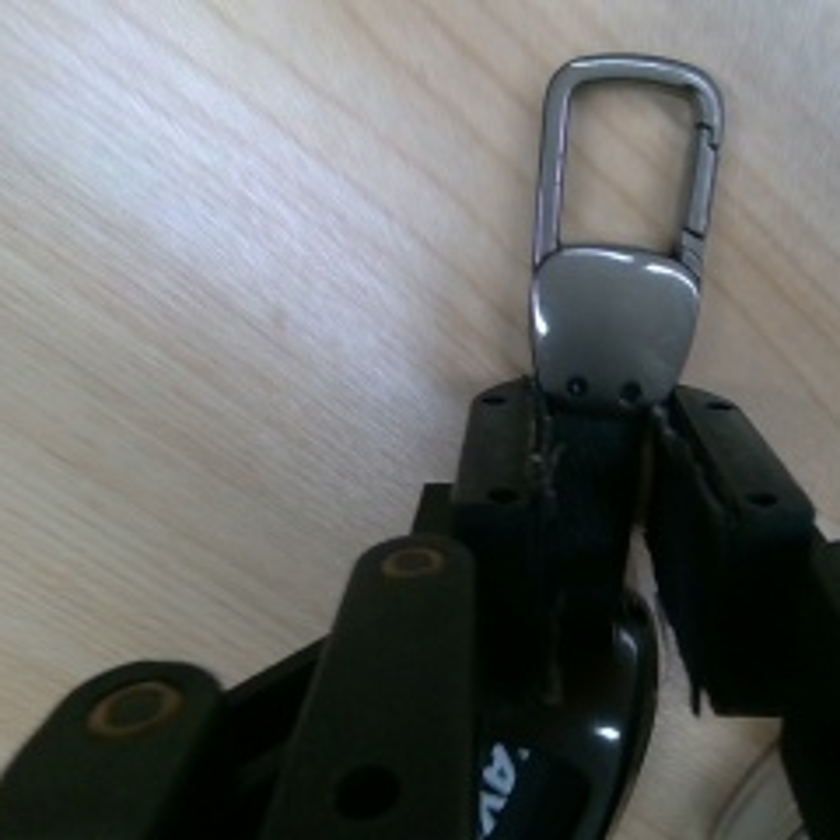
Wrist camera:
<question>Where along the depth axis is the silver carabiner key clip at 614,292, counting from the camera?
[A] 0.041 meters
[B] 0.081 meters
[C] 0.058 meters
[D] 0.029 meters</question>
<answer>B</answer>
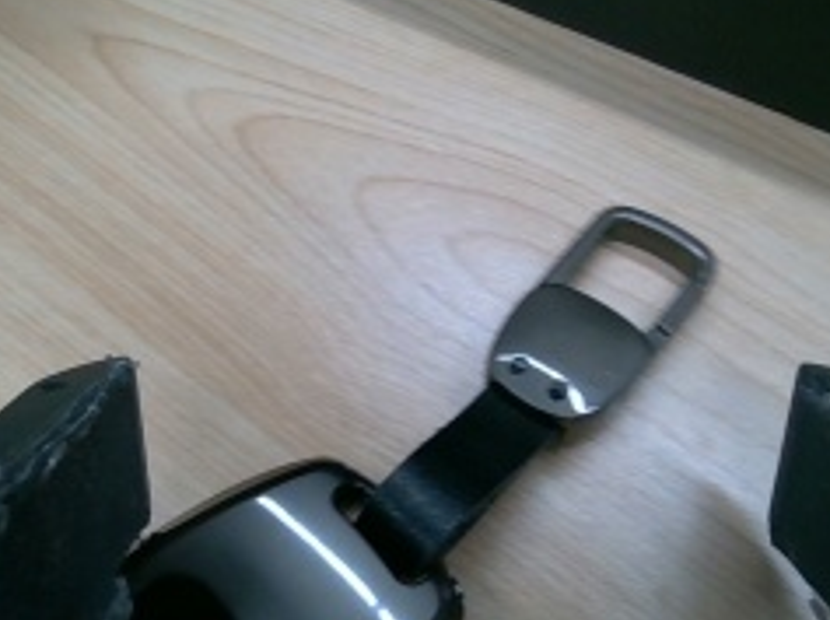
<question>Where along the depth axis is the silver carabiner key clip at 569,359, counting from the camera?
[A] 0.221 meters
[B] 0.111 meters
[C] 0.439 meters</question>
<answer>B</answer>
